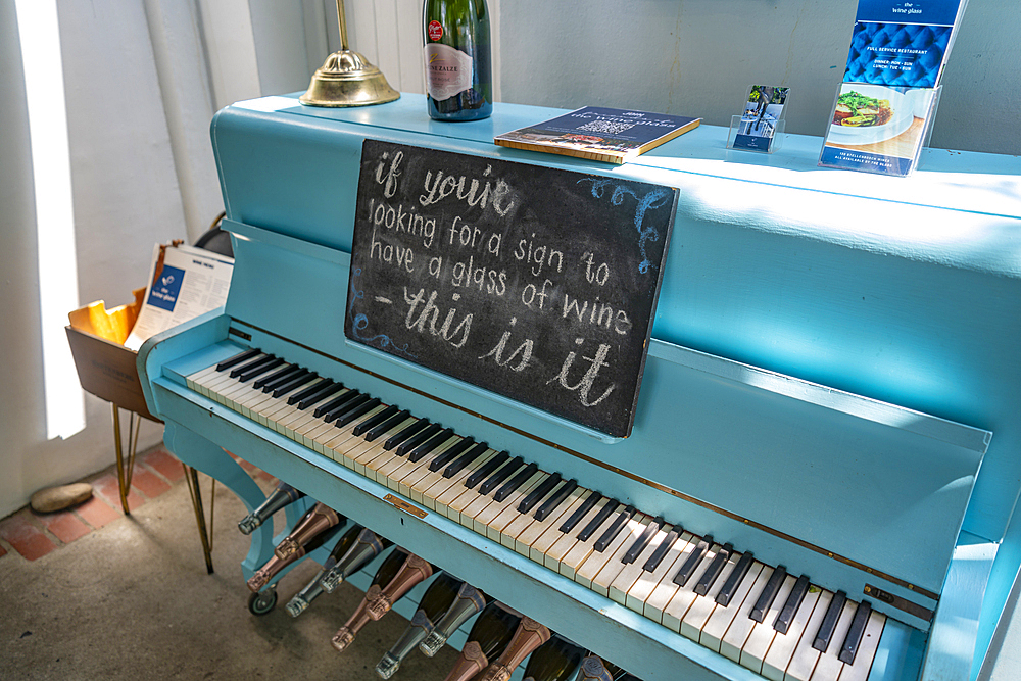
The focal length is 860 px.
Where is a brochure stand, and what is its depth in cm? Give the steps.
Location: (882, 134)
Opposite edges: (819, 162), (938, 102)
Size in pixels = √((938 - 819)² + (162 - 102)²) = 133 px
Real size ≈ 12.5 cm
Distance = focal length · real size / size in pixels = 860 · 12.5 / 133 = 80.8 cm
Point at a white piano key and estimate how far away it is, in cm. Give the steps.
Location: (765, 629)
Opposite edges: (747, 667), (791, 575)
Size in pixels = √((791 - 747)² + (667 - 575)²) = 102 px
Real size ≈ 9.1 cm
Distance = focal length · real size / size in pixels = 860 · 9.1 / 102 = 76.7 cm
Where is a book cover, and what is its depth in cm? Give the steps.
Location: (599, 133)
Opposite edges: (493, 141), (697, 125)
Size in pixels = √((697 - 493)² + (141 - 125)²) = 205 px
Real size ≈ 22.4 cm
Distance = focal length · real size / size in pixels = 860 · 22.4 / 205 = 94.0 cm
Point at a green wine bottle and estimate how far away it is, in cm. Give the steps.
Location: (384, 592)
Opposite edges: (333, 646), (417, 555)
Size in pixels = √((417 - 333)² + (646 - 555)²) = 124 px
Real size ≈ 16.3 cm
Distance = focal length · real size / size in pixels = 860 · 16.3 / 124 = 113.0 cm
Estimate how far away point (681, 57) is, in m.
1.13
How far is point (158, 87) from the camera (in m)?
1.63
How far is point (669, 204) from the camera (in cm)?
82.7
